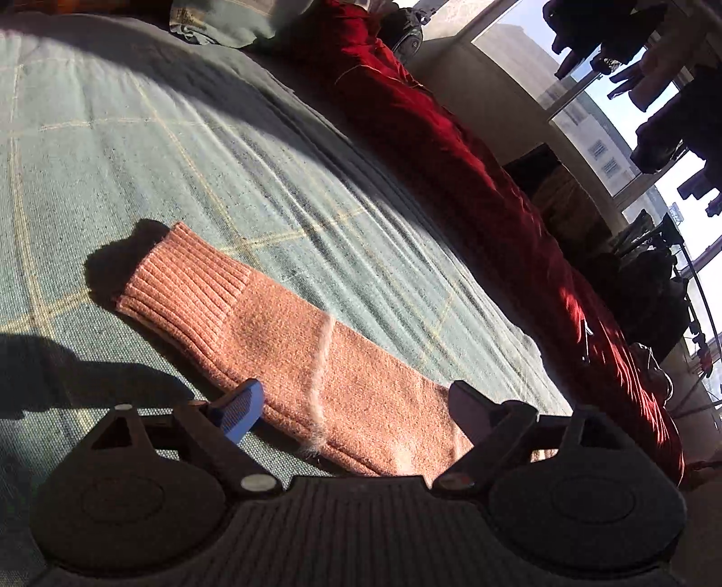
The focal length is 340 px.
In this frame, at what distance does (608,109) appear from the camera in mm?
1446

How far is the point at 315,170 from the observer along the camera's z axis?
370mm

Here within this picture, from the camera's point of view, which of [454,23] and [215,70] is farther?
[454,23]

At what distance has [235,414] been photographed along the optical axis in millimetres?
110

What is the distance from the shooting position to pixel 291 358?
0.627 feet

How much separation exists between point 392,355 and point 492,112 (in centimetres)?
219.7

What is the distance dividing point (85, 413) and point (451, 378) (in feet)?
0.943

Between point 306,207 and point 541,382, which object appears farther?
point 541,382

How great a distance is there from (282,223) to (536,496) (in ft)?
0.847

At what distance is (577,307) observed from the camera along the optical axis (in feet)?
2.097

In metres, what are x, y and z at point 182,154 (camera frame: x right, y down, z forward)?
(-0.142, -0.122, 0.228)

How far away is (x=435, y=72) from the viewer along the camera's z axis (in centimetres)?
185.3

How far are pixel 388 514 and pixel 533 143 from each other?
2333 mm

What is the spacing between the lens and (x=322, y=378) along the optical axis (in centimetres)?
19.9

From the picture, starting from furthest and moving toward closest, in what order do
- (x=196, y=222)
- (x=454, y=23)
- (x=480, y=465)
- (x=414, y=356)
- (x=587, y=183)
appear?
(x=587, y=183) > (x=454, y=23) > (x=414, y=356) > (x=196, y=222) > (x=480, y=465)

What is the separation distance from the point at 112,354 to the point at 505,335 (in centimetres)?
48.9

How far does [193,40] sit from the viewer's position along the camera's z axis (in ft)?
1.304

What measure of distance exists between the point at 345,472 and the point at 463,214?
0.562m

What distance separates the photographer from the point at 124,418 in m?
0.077

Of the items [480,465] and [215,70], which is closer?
[480,465]

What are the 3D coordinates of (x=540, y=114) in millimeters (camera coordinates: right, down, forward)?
(1191, -1234, 1692)

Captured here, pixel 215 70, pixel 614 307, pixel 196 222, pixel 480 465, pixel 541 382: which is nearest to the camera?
pixel 480 465

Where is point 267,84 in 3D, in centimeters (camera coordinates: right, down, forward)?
(-15.4, -38.0, 47.5)
